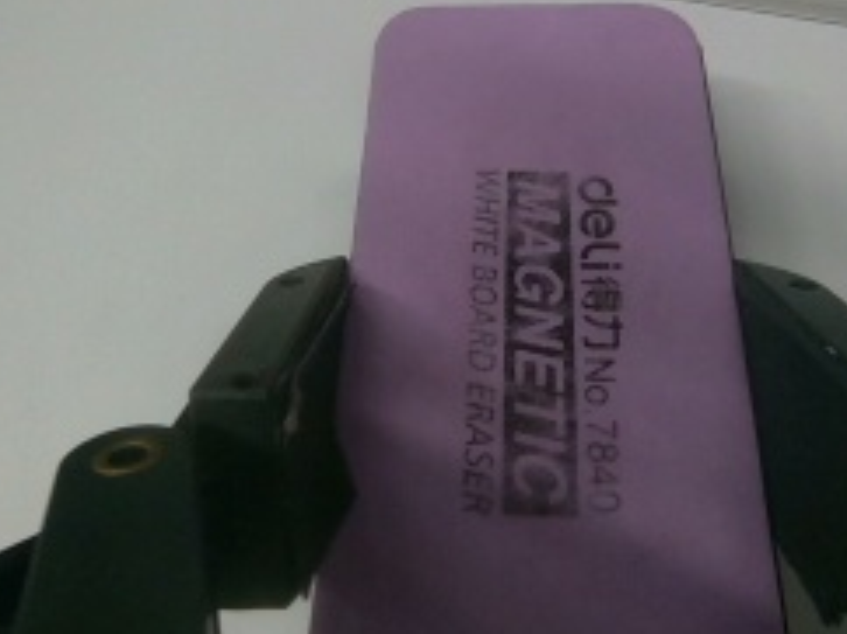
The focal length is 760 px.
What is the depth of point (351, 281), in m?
0.089
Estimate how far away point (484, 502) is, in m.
0.077
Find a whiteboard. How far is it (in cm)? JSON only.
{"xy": [5, 260], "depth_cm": 18.0}
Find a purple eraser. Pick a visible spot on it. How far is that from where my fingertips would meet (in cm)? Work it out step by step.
Where the fingertips would meet: at (521, 324), depth ≈ 11.2 cm
Purple eraser: at (551, 565), depth ≈ 7.4 cm
Ahead = object depth − fingertip depth = 7.4 − 11.2 = -3.8 cm
Right of the fingertips ≈ 0.0 cm
Down from the fingertips ≈ 2.1 cm
Straight-line distance = √(ahead² + right² + down²) = √((-3.8)² + 0.0² + 2.1²) = 4.3 cm
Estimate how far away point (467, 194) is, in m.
0.092
